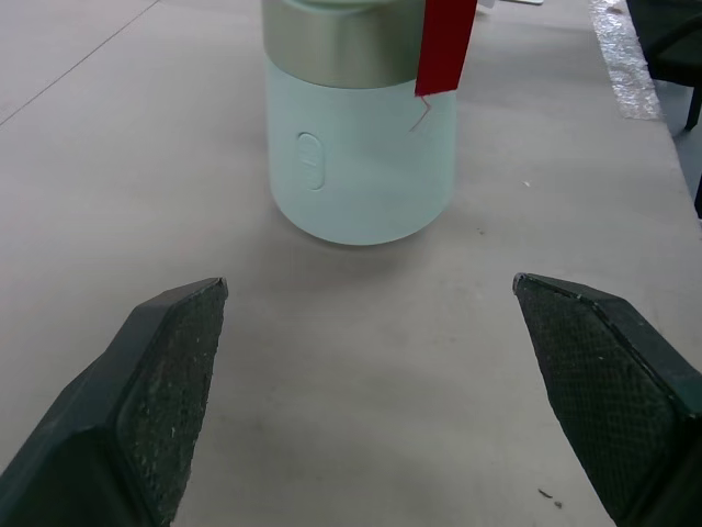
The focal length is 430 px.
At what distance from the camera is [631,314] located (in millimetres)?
72

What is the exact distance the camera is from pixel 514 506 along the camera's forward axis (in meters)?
0.118

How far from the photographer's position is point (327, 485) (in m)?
0.123

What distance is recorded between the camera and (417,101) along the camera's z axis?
14.2cm

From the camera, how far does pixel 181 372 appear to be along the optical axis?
0.073m

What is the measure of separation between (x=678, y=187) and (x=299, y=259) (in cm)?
19.3

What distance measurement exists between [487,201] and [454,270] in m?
0.047

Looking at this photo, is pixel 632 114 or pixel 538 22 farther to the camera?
pixel 538 22

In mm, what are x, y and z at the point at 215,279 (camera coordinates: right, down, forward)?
(-30, 3, 98)

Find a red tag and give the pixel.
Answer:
[444, 45]

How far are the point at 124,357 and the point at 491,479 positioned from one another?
107 mm

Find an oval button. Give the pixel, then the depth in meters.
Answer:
(309,161), 0.155 meters

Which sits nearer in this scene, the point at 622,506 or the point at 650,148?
the point at 622,506

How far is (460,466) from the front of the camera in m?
0.127

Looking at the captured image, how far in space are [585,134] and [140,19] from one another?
1.096 feet

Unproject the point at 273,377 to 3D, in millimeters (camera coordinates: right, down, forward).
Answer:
(-26, 38, 146)

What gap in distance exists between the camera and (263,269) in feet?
0.595

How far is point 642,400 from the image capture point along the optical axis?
6.2 centimetres
